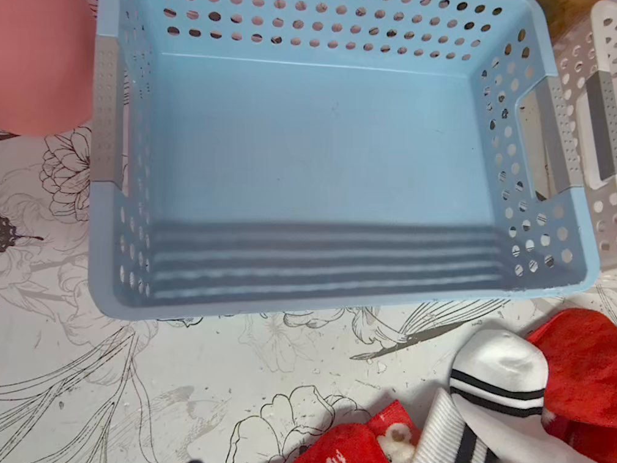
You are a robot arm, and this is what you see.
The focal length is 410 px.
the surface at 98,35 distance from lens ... 9.4 in.
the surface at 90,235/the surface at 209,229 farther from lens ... The surface at 209,229.
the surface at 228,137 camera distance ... 12.7 in.
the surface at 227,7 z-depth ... 11.8 in.
